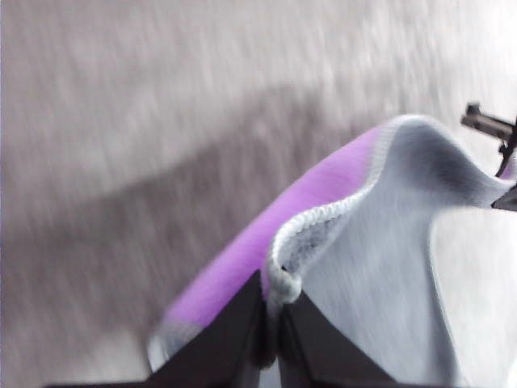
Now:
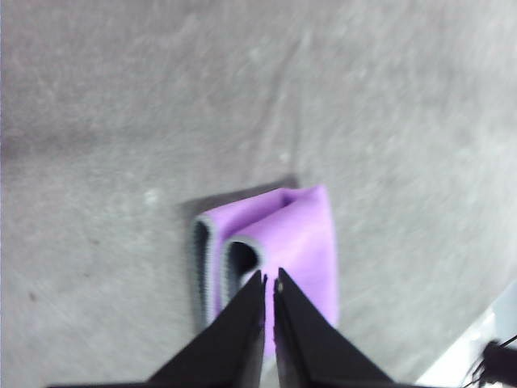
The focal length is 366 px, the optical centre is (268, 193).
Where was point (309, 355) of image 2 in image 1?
on the gripper
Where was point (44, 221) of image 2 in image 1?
out of view
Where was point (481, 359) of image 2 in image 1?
out of view
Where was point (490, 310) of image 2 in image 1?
out of view
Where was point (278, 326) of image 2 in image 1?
on the gripper
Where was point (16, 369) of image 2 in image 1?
out of view
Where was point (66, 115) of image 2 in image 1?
out of view
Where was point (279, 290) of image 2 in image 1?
on the gripper
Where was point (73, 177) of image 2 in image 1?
out of view
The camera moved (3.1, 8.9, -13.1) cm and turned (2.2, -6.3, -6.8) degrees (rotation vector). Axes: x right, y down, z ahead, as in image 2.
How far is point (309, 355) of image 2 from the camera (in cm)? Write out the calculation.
Match in image 1: it moves with the camera, so can't triangulate
Depth ≈ 7.6 cm
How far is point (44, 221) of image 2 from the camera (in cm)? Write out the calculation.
Match in image 1: out of view, so can't triangulate
Depth ≈ 20.7 cm
